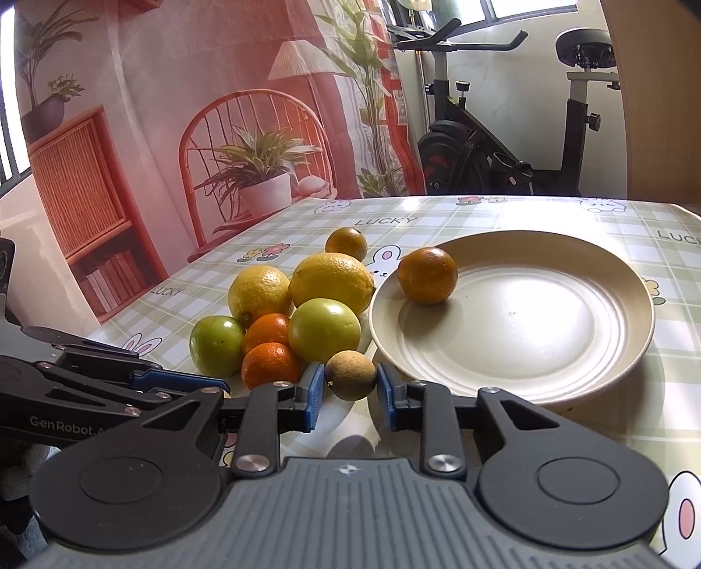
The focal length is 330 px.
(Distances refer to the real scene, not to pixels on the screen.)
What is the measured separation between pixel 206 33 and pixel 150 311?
71.0 cm

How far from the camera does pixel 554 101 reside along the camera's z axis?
3.043 ft

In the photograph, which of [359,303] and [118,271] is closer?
[359,303]

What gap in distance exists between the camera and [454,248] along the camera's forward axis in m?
0.279

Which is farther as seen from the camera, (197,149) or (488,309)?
(197,149)

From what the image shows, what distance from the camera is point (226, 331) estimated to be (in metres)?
0.224

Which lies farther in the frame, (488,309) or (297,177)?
(297,177)

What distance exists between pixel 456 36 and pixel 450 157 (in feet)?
2.216

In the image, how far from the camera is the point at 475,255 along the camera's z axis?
0.275m

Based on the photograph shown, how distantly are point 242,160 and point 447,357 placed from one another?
730 millimetres

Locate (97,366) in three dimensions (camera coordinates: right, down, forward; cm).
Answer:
(-14.7, 4.5, 14.7)

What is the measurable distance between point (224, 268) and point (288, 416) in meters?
0.407

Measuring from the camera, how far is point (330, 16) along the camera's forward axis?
2.532 ft

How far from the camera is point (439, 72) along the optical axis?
3.385 ft

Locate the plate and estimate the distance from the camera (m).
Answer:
(569, 377), 0.146 m

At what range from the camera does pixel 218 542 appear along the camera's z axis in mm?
34

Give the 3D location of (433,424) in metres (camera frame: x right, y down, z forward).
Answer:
(0.021, 0.033, 0.074)

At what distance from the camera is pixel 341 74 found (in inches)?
33.58
